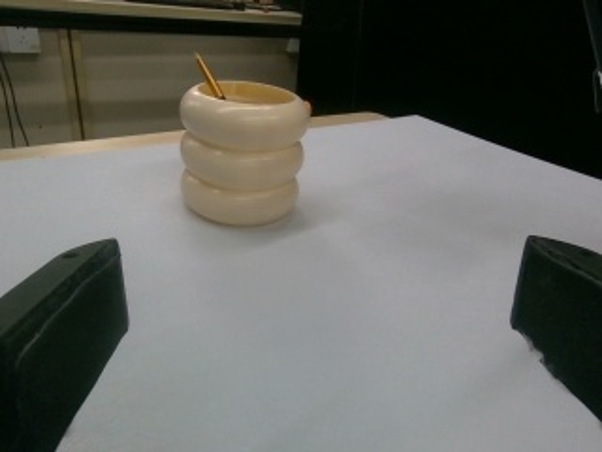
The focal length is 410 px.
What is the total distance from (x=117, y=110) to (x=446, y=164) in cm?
130.8

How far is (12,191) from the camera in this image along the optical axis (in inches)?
13.04

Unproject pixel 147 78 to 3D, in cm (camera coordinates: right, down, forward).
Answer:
(-56.9, -54.7, 147.6)

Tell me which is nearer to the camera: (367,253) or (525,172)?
(367,253)

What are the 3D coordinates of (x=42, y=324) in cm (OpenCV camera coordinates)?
(-3.9, 1.5, 5.9)

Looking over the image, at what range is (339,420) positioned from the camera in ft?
0.635

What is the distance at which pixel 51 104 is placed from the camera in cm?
129.8

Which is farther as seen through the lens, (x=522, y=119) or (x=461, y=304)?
(x=522, y=119)

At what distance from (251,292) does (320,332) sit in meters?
0.053

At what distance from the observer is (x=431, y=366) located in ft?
0.761

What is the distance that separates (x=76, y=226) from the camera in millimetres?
300

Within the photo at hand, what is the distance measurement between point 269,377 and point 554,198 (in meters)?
0.421

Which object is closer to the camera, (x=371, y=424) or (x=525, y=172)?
(x=371, y=424)

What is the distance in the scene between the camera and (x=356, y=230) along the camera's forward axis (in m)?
0.354

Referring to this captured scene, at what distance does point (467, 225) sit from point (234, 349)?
10.50 inches

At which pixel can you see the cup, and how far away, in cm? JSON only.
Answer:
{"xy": [241, 157], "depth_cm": 30.0}

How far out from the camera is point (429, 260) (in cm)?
32.8

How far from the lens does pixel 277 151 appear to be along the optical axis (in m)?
0.311
